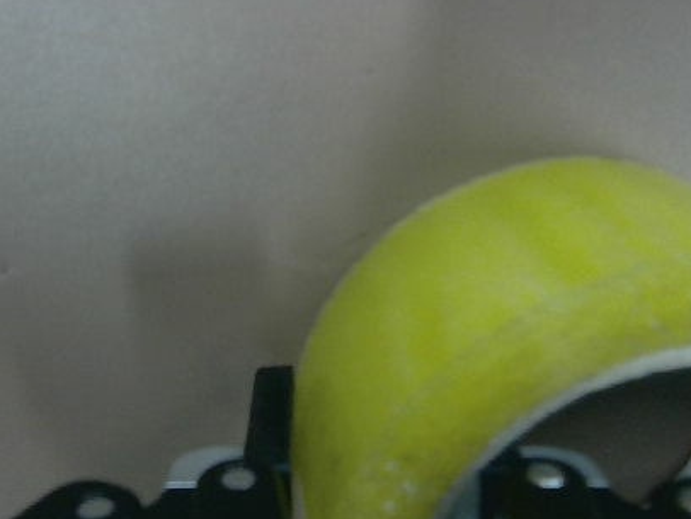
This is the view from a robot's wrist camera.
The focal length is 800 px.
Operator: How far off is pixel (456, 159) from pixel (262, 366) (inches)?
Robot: Roughly 2.2 in.
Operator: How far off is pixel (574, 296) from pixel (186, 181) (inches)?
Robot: Roughly 2.8 in.
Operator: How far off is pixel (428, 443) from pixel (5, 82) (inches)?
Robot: Roughly 3.6 in.
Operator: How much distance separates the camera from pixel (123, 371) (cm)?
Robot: Close to 15.8 cm.
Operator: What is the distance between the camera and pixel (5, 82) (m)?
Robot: Looks like 0.133 m.
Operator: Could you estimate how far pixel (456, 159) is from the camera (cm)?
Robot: Depth: 15.0 cm.
